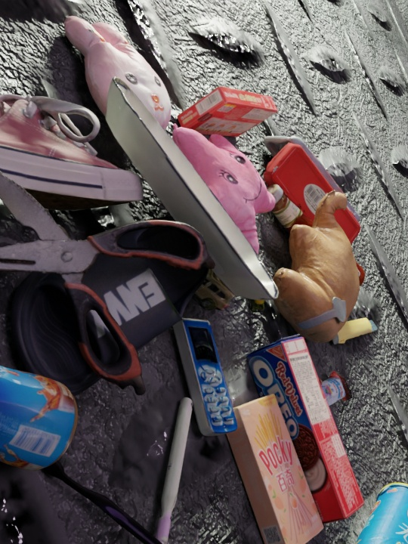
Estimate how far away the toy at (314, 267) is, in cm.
95.3
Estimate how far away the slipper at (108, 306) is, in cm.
62.5
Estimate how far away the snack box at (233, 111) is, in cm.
94.1
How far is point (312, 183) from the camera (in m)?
1.038
